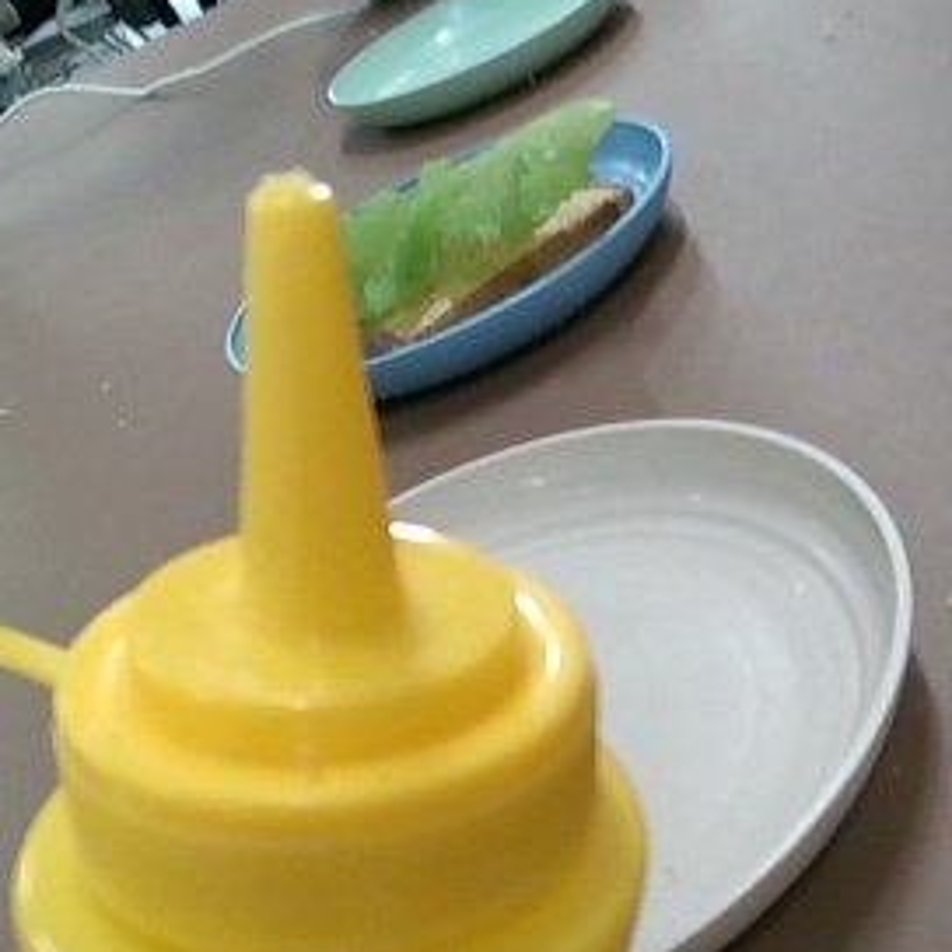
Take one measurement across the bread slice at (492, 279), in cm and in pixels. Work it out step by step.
Physical size ≈ 10.9 cm
Opposite edges: (395, 345), (628, 189)
Size in the image = √((628 − 395)² + (345 − 189)²) = 280 px
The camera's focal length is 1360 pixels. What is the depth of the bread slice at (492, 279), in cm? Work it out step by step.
Depth = focal length × physical size / size in the image = 1360 × 10.9 / 280 = 52.9 cm
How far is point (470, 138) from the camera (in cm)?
74.7
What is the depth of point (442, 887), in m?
0.087
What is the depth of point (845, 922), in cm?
24.9
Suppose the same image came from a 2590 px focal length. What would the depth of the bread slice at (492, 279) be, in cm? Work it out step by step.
Depth = focal length × physical size / size in the image = 2590 × 10.9 / 280 = 100.8 cm
